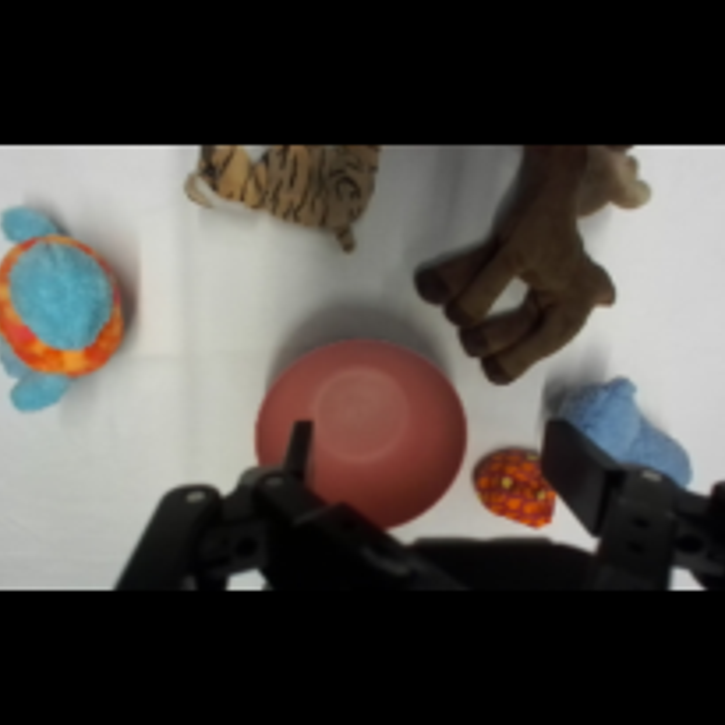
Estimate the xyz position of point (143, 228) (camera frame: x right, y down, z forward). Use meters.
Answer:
(-0.186, -0.114, 0.363)

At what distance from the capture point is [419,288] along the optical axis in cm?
37.2

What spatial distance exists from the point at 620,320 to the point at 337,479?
30.1cm

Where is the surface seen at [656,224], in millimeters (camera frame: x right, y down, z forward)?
(251, -118, 374)

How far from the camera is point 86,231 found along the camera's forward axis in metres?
0.362

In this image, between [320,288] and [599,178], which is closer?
[599,178]

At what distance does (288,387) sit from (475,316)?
0.169 m

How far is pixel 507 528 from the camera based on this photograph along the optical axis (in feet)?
1.496

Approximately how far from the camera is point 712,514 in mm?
105

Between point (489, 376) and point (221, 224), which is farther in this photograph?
point (489, 376)

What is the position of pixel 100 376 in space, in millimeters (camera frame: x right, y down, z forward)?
(-246, 13, 397)

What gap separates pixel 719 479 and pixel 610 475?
1.502 feet

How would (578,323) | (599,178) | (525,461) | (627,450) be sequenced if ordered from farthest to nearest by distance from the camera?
(525,461) → (627,450) → (578,323) → (599,178)

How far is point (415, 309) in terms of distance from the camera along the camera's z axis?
38.8 cm

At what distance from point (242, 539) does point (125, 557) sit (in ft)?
1.489

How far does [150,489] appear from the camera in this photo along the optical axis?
431mm

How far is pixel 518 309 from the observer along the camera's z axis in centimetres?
38.6

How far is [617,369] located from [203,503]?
0.418m

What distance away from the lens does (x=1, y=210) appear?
35.6 centimetres

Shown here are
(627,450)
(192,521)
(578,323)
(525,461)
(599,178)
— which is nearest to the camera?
(192,521)

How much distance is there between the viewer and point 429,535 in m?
0.455

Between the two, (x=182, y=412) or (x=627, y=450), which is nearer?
(x=627, y=450)

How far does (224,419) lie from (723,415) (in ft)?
1.605
